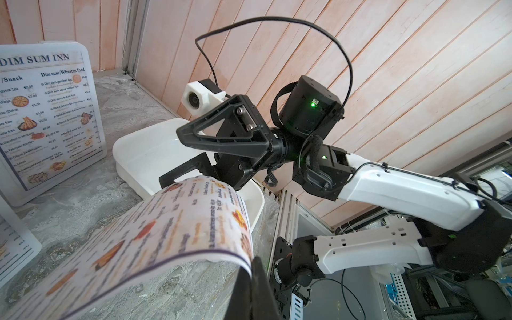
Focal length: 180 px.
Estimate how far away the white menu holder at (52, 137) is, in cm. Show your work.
Physical span ≈ 22.3 cm
Opposite edges: (53, 41), (53, 186)
Span in the image = 186 - 41 = 145 px
Depth = focal length × physical span / span in the image = 180 × 22.3 / 145 = 27.7 cm
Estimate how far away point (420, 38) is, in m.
0.428
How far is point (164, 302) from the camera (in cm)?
32.7
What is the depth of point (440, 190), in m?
0.274
